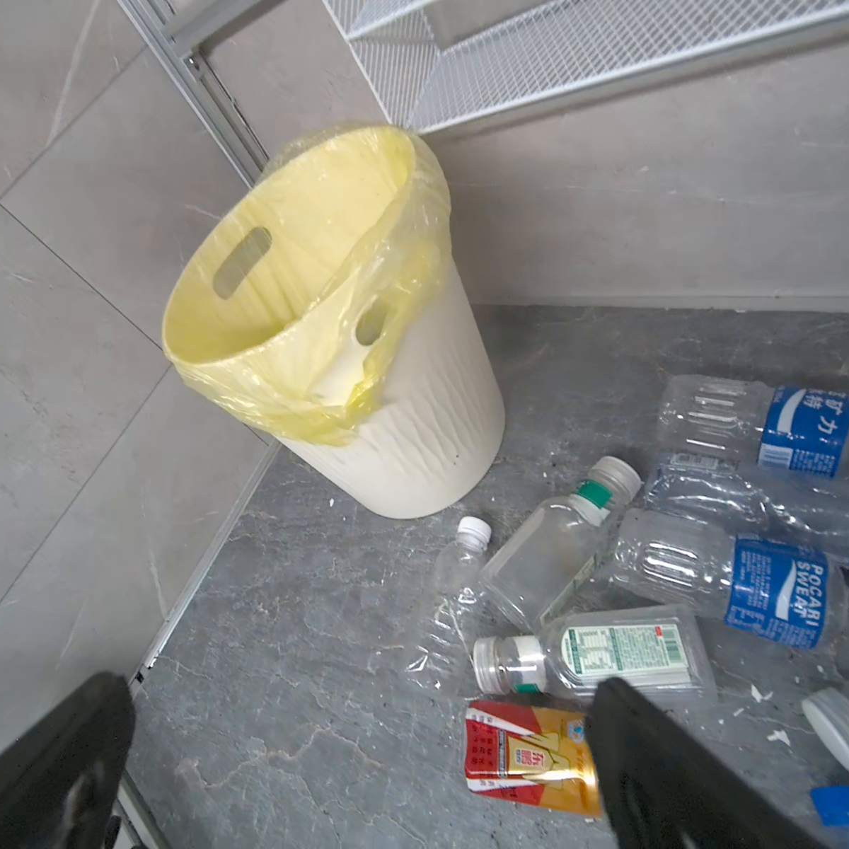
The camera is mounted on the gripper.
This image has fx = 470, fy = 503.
the blue cap at (848,806) lateral side vs the fingertips: right
the bottle at (796,429) lateral side vs the fingertips: right
the blue label at (777,603) lateral side vs the fingertips: right
wrist image vertical delta from the gripper's centerline to the blue cap at (848,806): down by 210 mm
forward gap from fingertips along the tool axis to the blue cap at (848,806): 83 mm
